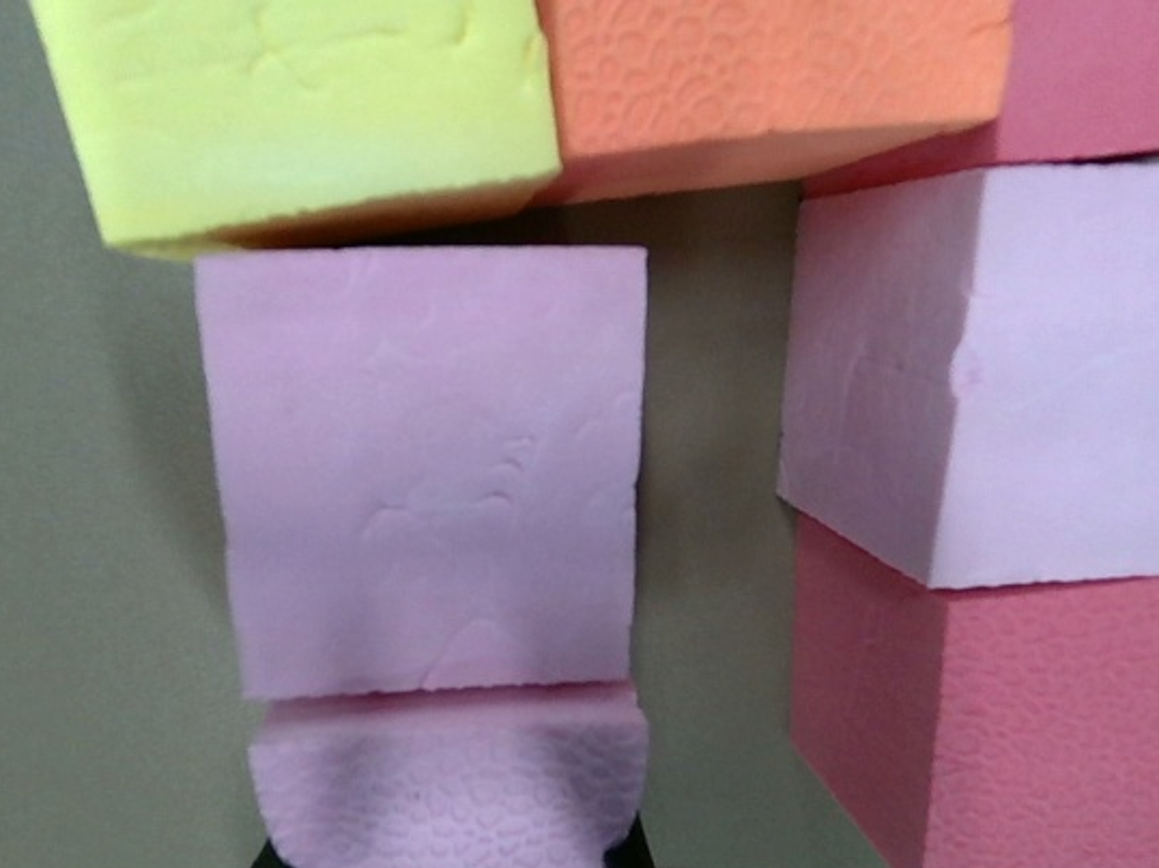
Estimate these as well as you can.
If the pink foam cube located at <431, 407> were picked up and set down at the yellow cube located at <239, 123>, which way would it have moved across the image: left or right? left
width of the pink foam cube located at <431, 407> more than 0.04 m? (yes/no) yes
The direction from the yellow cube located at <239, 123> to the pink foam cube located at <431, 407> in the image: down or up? down
